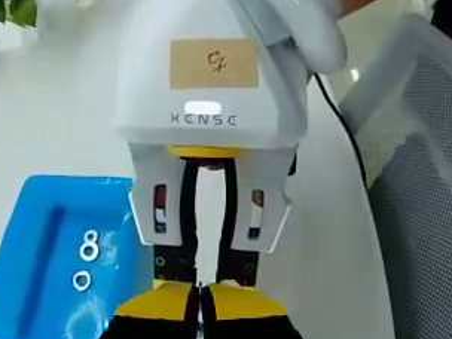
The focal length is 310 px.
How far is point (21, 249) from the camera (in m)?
0.251
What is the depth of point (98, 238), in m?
0.285
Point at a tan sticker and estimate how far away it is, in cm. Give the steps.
Pixel: (199, 63)
Edge pixels: (170, 63), (256, 63)
Size in pixels = 256 - 170 = 86 px
Actual size ≈ 2.5 cm
Depth = focal length × actual size / size in pixels = 310 × 2.5 / 86 = 9.0 cm
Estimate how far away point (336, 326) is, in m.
0.212
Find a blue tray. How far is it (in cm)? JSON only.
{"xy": [34, 312], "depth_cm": 23.1}
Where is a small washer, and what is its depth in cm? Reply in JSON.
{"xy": [81, 278], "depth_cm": 25.7}
